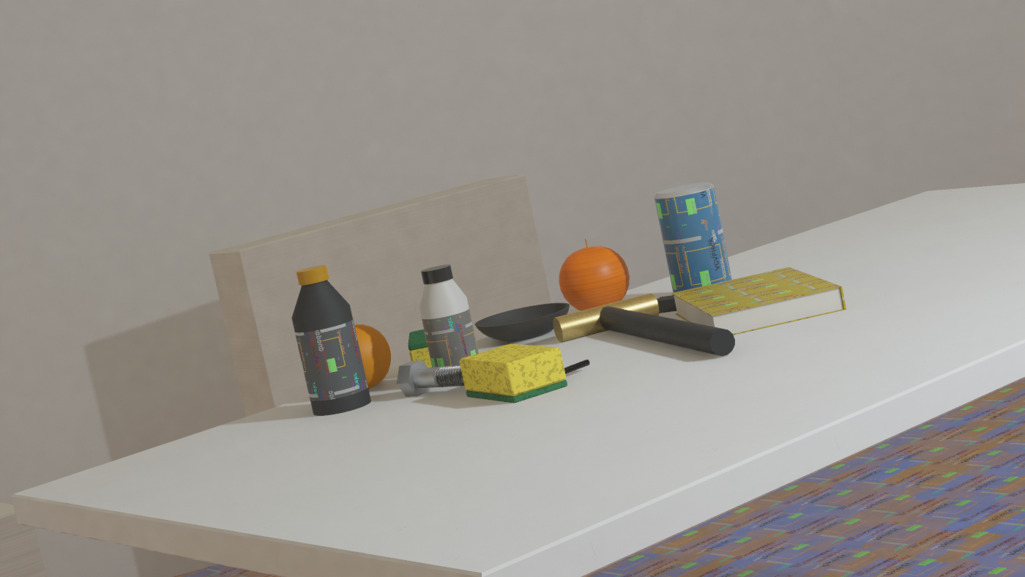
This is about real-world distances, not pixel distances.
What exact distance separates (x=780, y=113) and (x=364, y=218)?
1560 millimetres

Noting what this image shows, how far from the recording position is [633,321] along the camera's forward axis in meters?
1.817

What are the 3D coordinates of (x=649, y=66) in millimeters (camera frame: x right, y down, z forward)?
(358, -582, 4794)

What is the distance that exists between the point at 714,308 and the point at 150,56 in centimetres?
293.1

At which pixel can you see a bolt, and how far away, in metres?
(427, 378), 1.755 metres

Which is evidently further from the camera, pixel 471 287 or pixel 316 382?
pixel 471 287

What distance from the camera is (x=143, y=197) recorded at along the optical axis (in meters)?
4.457

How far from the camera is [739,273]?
212.2 centimetres

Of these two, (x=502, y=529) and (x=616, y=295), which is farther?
(x=616, y=295)

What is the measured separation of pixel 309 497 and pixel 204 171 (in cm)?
315.1

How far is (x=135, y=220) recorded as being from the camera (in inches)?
175.41

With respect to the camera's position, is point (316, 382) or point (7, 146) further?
point (7, 146)

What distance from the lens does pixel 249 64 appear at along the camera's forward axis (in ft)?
14.780

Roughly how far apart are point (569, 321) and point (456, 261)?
2.030 m

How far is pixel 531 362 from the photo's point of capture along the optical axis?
5.390 feet

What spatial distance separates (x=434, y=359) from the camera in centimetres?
179.7

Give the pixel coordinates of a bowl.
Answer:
[522, 322]

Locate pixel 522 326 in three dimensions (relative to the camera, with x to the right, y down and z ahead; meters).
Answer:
(0.010, 0.040, 1.940)

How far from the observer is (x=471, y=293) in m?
3.938
